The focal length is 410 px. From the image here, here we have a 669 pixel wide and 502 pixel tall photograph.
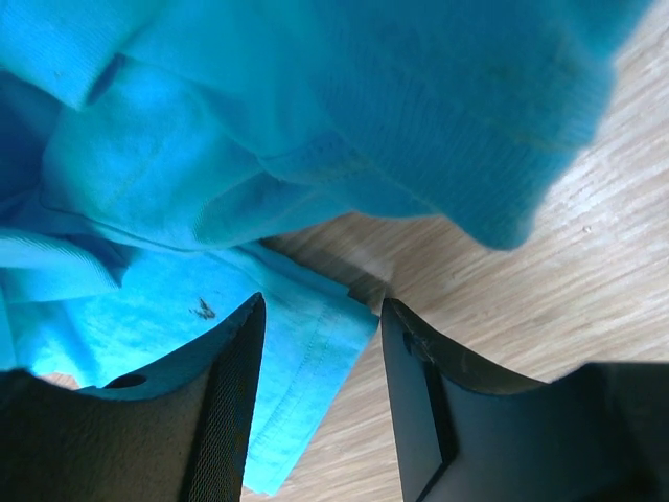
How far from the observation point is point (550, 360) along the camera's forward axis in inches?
5.57

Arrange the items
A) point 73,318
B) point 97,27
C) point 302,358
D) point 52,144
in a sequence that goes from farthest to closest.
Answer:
point 73,318
point 302,358
point 52,144
point 97,27

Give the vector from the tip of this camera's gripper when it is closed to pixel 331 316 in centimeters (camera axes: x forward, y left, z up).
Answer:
(0.2, -0.2, -0.5)

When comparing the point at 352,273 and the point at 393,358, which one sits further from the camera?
the point at 352,273

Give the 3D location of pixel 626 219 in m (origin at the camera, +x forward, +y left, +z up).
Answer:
(0.113, -0.081, 0.009)

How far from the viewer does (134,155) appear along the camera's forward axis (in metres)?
0.116

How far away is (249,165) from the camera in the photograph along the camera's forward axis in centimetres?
11.2

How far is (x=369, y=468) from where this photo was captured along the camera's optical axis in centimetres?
20.2

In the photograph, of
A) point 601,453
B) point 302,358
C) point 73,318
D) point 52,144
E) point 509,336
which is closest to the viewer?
point 601,453

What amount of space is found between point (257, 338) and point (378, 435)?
9.4 cm

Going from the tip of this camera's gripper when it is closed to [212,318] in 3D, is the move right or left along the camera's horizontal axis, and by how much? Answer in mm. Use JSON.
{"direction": "left", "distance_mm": 49}

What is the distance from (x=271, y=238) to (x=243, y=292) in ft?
0.088

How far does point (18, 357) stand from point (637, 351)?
0.262 metres

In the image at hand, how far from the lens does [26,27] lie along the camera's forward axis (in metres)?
0.080

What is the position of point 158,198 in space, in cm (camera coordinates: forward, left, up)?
(12.3, 5.3, 1.7)

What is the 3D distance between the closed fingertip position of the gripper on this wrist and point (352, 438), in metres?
0.084

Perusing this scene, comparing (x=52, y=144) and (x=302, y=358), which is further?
(x=302, y=358)

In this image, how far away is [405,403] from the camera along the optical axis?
10.5 centimetres

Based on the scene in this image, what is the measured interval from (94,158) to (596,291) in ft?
0.504

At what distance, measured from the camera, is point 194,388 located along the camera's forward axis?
70 millimetres

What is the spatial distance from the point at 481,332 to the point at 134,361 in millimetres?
165

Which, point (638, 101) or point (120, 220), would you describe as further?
point (120, 220)

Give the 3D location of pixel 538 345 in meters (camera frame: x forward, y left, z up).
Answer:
(0.140, -0.070, -0.032)

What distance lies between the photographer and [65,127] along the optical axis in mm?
112

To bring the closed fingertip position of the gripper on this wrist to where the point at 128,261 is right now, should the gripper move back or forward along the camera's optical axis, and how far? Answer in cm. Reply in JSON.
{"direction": "forward", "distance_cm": 1.9}

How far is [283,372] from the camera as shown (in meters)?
0.175

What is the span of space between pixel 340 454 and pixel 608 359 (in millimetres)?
129
